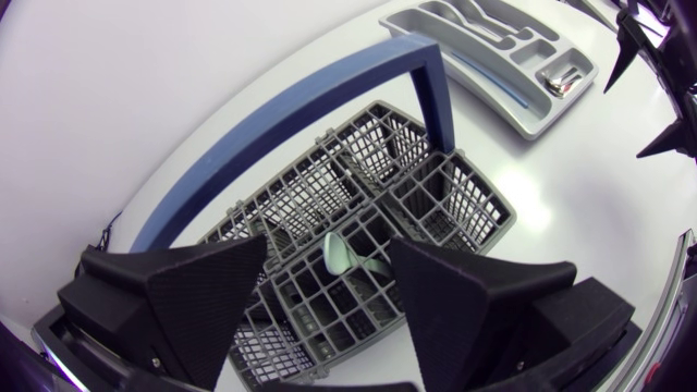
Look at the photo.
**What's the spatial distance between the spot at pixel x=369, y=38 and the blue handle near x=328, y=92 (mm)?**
492 millimeters

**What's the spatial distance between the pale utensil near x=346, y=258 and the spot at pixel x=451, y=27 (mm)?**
413 millimeters

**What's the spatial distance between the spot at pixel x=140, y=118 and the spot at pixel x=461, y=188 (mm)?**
665 millimeters

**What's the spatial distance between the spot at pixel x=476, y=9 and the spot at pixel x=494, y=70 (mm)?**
201 millimeters

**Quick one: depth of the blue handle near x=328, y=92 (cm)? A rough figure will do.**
8 centimeters

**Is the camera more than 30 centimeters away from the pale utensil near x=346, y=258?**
No

